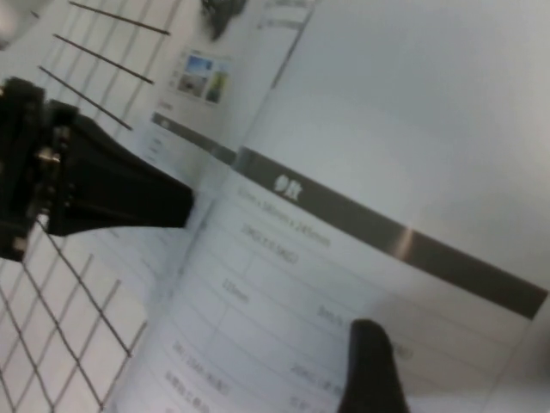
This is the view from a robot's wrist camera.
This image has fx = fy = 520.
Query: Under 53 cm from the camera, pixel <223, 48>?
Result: Yes.
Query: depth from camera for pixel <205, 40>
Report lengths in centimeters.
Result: 35.4 cm.
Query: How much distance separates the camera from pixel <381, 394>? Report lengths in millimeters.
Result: 86 mm.
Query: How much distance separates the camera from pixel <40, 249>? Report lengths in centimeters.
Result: 46.3 cm.
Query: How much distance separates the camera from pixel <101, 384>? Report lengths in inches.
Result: 13.6 in.
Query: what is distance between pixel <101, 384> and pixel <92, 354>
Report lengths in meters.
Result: 0.027 m.
